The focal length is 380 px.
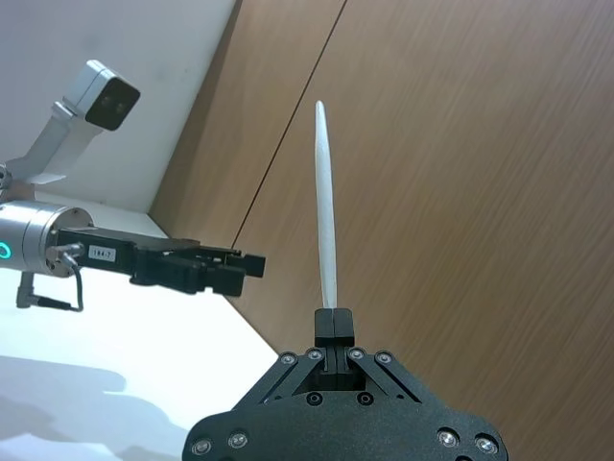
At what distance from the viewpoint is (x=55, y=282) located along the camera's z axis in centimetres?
55.1

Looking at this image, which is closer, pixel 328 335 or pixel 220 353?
pixel 328 335

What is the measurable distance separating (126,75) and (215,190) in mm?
332

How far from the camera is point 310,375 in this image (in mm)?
131

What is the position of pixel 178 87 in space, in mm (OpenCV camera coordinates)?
(-325, -357, 939)

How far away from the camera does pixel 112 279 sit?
63.2 centimetres

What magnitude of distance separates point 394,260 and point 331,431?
18.24 inches

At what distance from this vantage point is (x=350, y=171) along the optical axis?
2.061ft

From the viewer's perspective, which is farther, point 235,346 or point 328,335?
point 235,346

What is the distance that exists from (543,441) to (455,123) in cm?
40.1

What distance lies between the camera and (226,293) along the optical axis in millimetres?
246

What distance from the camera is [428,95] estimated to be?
55.9 cm

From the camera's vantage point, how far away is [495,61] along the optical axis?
50.2 cm

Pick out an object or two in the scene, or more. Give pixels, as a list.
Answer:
- straw (327, 210)

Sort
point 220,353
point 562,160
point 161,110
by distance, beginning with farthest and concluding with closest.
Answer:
1. point 161,110
2. point 220,353
3. point 562,160

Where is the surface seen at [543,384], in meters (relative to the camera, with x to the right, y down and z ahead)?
(0.261, 0.171, 0.415)

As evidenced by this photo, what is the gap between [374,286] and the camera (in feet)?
1.855

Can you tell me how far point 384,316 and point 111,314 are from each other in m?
0.399
